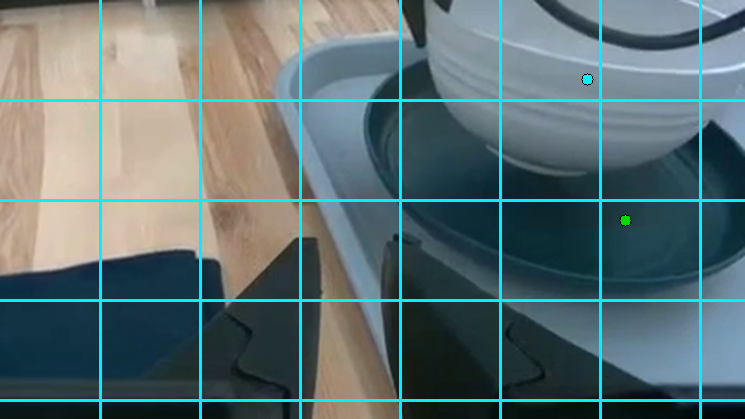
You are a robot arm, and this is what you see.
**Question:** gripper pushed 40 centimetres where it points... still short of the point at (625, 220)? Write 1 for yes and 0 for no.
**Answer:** 0

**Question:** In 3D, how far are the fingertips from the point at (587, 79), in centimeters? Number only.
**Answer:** 17.8

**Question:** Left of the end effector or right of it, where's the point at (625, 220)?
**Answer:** right

